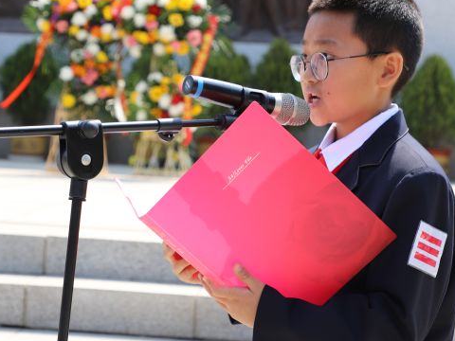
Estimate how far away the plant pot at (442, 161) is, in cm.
993.8
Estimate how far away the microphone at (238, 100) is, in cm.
196.3
